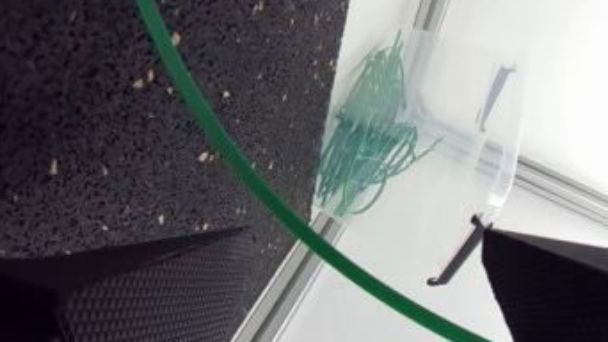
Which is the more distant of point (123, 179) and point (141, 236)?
point (141, 236)

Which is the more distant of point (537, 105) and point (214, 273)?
point (537, 105)

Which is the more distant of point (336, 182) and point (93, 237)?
point (336, 182)

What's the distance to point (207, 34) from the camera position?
5.8 in

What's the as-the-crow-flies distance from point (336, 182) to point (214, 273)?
12.8 in

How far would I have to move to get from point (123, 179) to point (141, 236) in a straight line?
1.4 in

